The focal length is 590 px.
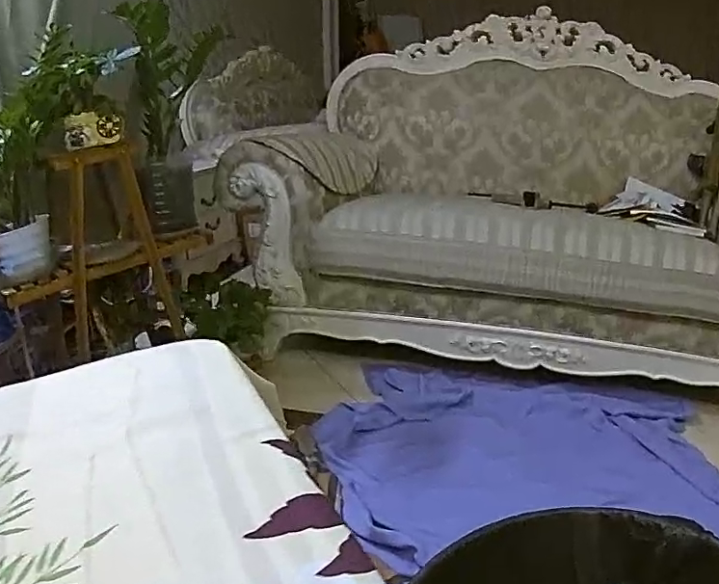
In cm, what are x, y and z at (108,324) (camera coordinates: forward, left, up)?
(144.2, 64.8, -5.7)

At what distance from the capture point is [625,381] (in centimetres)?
163.4

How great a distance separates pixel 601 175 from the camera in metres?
1.978

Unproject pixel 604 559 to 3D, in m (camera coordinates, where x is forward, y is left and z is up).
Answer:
(0.346, -0.168, -0.174)

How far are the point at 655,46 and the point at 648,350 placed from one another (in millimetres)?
4075

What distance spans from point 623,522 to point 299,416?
1.260 meters

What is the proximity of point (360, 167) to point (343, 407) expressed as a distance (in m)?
0.938

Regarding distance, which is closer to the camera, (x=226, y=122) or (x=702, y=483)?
(x=702, y=483)

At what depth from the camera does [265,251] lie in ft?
5.933

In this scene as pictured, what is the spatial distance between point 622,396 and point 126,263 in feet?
4.524

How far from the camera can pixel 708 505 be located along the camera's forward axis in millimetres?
1100

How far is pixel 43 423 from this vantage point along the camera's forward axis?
1.192 ft

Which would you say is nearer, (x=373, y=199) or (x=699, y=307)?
(x=699, y=307)

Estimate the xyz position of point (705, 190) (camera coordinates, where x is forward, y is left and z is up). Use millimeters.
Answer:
(1751, -1142, 411)

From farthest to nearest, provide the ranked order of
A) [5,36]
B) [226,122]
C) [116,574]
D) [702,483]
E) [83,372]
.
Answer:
[226,122], [5,36], [702,483], [83,372], [116,574]

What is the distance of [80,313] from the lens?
1.294 meters

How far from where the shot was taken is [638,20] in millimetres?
4399

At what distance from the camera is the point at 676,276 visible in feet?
4.606

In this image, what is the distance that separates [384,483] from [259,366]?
0.644m

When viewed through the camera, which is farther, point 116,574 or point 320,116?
point 320,116

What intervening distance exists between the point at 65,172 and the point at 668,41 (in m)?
4.844

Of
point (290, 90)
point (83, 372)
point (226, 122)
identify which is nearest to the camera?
point (83, 372)

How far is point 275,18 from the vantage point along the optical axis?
4.043 metres
